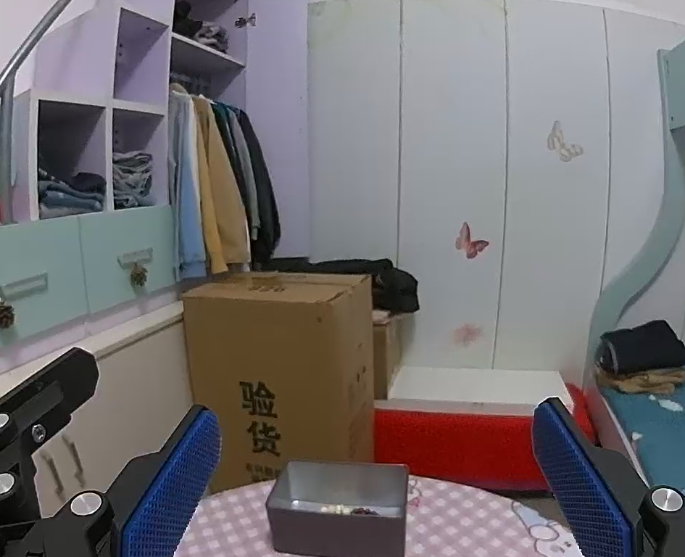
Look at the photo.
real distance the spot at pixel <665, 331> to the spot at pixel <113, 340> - 1713 mm.
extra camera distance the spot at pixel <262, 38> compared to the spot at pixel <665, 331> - 318 mm.
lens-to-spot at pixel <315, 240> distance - 1779 mm.
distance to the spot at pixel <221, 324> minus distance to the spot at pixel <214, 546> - 694 mm.
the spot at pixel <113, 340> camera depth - 945 mm.
